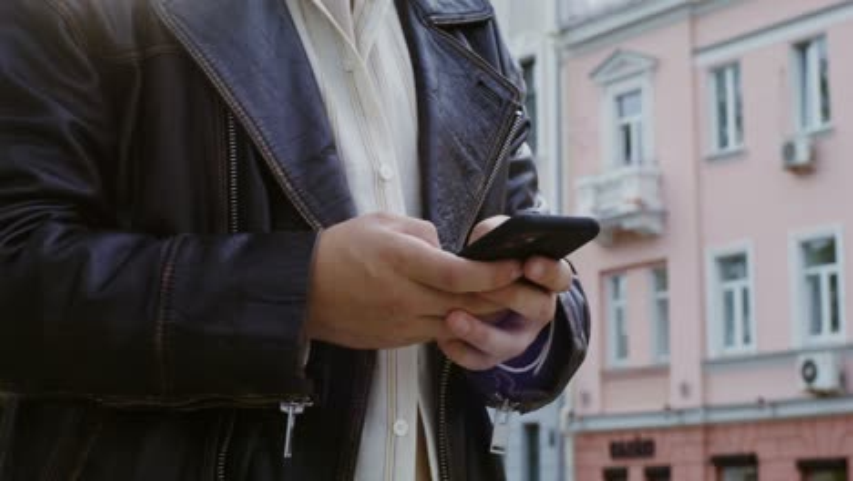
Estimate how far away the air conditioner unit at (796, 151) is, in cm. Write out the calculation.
Edges: (798, 135), (798, 171)
Actual size: about 33.5 cm
Apparent size = 171 - 135 = 36 px
Focal length: about 1570 px
Depth = focal length * actual size / apparent size = 1570 * 33.5 / 36 = 1461.0 cm
